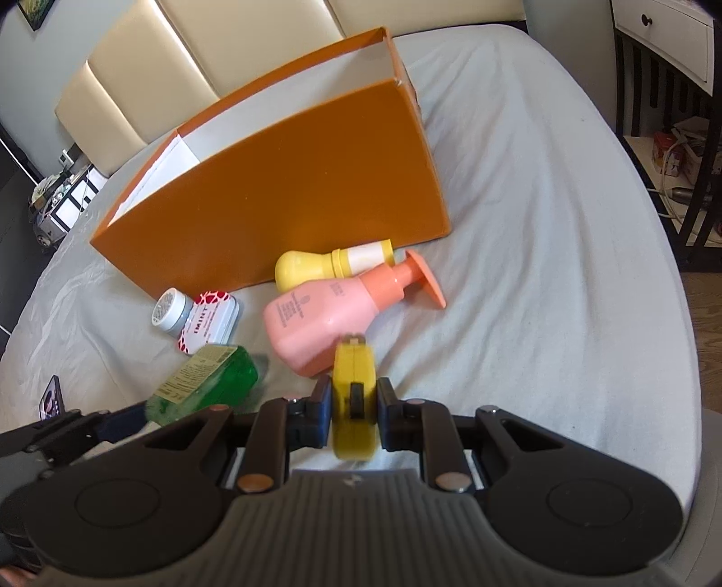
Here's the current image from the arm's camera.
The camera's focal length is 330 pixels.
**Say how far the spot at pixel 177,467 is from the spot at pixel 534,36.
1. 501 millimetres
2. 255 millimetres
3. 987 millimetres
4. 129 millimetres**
3

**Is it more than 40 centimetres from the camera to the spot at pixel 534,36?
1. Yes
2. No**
1

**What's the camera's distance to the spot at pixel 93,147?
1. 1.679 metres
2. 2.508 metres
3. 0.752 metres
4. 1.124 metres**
4

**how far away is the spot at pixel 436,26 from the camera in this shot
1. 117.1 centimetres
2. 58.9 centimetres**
2

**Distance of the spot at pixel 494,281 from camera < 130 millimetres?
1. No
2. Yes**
1

